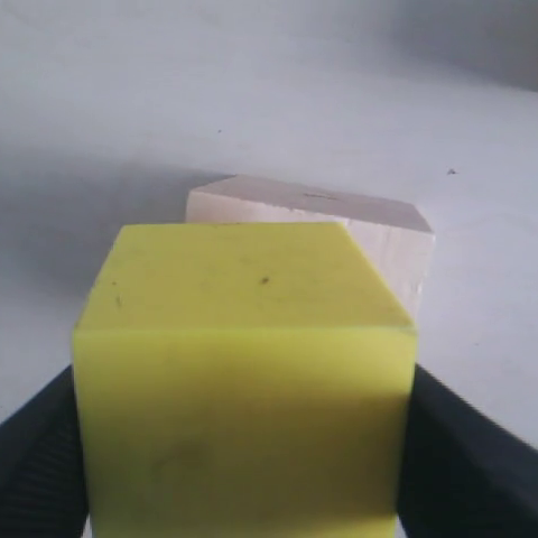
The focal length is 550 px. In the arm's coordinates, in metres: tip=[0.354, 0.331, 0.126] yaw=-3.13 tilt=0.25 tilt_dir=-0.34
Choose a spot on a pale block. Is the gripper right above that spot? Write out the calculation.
Pale block: at (388, 229)
Going straight down, the gripper lands at: (240, 402)
Gap right in the picture ≈ 0.031 m
Gap up in the picture ≈ 0.026 m
Picture right, in the arm's axes = (cos(yaw), sin(yaw)) = (cos(-3.13), sin(-3.13)) = (-1.000, -0.012)
Picture up, in the arm's axes = (-sin(yaw), cos(yaw)) = (0.012, -1.000)
Move = gap right × picture right + gap up × picture up = 0.031 × (-1.000, -0.012) + 0.026 × (0.012, -1.000) = (-0.031, -0.026) m
Target = tip + move = (0.354, 0.331) + (-0.031, -0.026) = (0.323, 0.305) m
Length of the move = √((-0.031)² + (-0.026)²) = 0.040 m
Lined up (within 0.02 m)? 0.040 ≥ 0.02, so no
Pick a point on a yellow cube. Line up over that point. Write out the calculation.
Yellow cube: at (243, 352)
Going straight down, the gripper lands at: (240, 402)
Gap right in the picture ≈ 0.004 m
Gap up in the picture ≈ 0.025 m
Picture right, in the arm's axes = (cos(yaw), sin(yaw)) = (cos(-3.13), sin(-3.13)) = (-1.000, -0.012)
Picture up, in the arm's axes = (-sin(yaw), cos(yaw)) = (0.012, -1.000)
Move = gap right × picture right + gap up × picture up = 0.004 × (-1.000, -0.012) + 0.025 × (0.012, -1.000) = (-0.004, -0.025) m
Target = tip + move = (0.354, 0.331) + (-0.004, -0.025) = (0.350, 0.306) m
Length of the move = √((-0.004)² + (-0.025)²) = 0.025 m
Already lined up (within 0.02 m)? 0.025 ≥ 0.02, so no
